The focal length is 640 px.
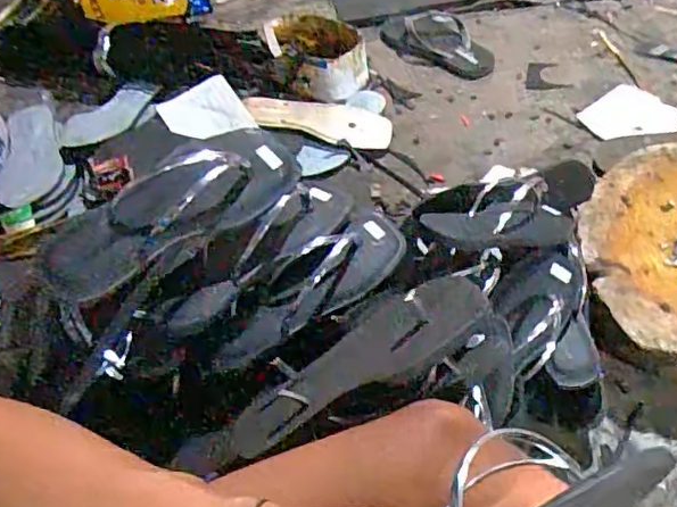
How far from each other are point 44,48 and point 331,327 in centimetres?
105.8

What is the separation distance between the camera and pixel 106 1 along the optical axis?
4.564ft

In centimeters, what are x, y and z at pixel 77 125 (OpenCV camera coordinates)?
(-46.4, -23.0, 120.8)

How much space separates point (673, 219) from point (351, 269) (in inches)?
17.99

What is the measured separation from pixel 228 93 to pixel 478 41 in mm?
501

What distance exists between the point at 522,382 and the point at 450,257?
0.147 metres

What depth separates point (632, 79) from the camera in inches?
43.69

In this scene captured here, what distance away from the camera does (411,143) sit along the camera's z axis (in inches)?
43.05

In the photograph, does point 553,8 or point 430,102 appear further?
point 553,8

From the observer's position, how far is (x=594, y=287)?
717 mm

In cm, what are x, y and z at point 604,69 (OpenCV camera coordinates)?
(49.3, -34.0, 114.2)

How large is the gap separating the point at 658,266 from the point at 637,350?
0.431ft

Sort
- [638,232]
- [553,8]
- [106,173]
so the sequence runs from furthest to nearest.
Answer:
[553,8] → [106,173] → [638,232]

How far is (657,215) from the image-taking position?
2.624 ft

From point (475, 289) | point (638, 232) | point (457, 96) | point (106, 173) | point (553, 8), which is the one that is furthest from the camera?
point (553, 8)

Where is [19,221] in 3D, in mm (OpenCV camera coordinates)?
(-480, -49, 1025)

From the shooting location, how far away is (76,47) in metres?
1.343

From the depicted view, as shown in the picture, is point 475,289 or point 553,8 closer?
point 475,289

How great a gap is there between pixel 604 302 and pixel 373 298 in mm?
275

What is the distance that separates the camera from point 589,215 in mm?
792

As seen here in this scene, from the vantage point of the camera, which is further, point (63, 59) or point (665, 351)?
point (63, 59)

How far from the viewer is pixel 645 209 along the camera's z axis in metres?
0.808

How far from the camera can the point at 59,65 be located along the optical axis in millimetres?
1352
